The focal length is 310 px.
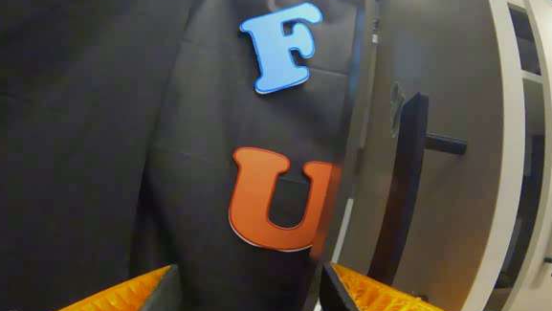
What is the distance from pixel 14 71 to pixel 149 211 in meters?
0.55

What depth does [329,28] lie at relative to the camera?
98.8 centimetres

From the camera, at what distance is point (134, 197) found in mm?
771

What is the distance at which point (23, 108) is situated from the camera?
0.40 meters

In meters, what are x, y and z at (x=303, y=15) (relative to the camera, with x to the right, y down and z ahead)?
(0.103, -0.564, 0.987)

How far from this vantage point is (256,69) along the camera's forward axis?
945 mm

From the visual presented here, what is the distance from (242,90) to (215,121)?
142 millimetres

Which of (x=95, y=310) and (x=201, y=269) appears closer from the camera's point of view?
(x=95, y=310)

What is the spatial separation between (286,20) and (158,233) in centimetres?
89.2

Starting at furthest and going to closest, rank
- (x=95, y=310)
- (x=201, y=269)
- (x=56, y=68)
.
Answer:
(x=201, y=269), (x=56, y=68), (x=95, y=310)

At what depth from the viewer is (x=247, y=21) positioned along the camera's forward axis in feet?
3.18

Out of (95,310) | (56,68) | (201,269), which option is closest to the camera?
(95,310)

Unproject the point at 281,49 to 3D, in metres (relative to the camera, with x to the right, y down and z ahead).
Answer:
(0.021, -0.398, 0.957)

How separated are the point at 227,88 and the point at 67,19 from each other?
0.54m

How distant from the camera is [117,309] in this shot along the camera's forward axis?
0.09 m

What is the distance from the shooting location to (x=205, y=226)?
818mm

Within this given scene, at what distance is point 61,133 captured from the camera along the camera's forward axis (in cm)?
50.6

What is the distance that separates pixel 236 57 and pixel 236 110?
20.9cm

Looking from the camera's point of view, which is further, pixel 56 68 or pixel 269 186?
pixel 269 186

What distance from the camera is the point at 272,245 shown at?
0.84 m

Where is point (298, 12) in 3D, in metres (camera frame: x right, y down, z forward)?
(0.087, -0.578, 0.988)

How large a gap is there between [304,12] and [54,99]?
0.88 meters

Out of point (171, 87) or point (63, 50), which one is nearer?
point (63, 50)
